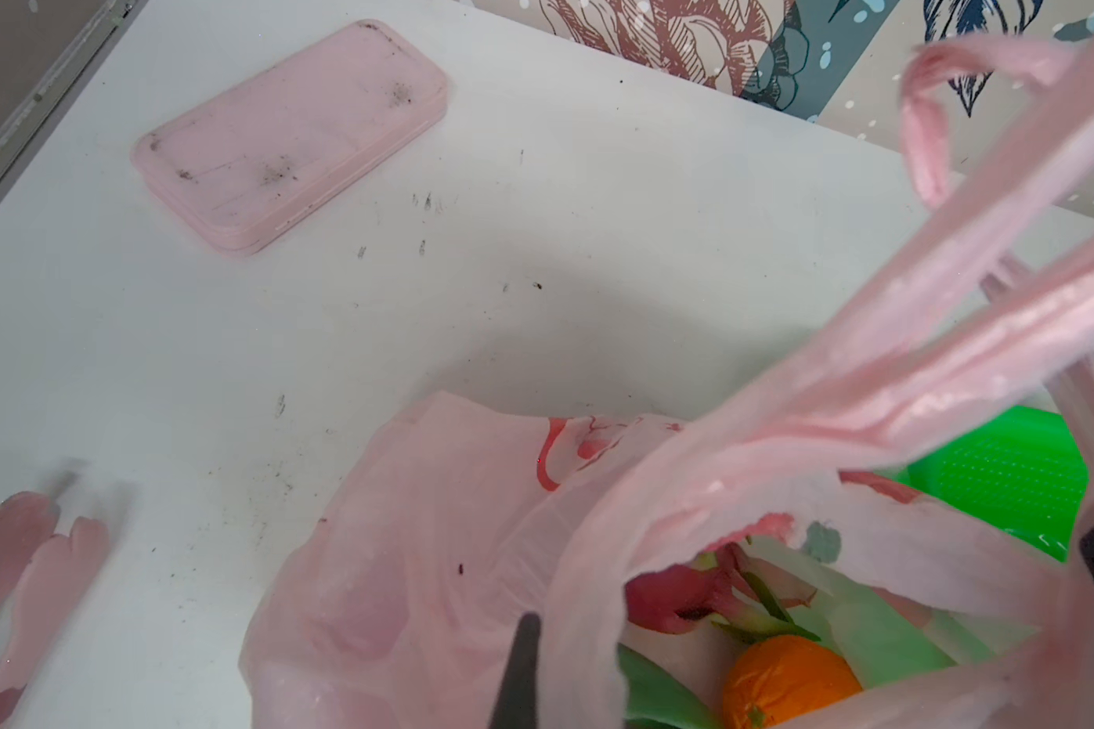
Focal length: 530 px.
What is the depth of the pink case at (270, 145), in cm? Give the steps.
Real size ≈ 20.1 cm
Endpoints: (175, 210), (414, 48)
Size in the image = √((414 - 175)² + (210 - 48)²) = 289 px
Depth = focal length · real size / size in the image = 530 · 20.1 / 289 = 36.9 cm
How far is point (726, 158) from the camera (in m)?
0.487
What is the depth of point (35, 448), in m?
0.268
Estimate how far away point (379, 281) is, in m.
0.352
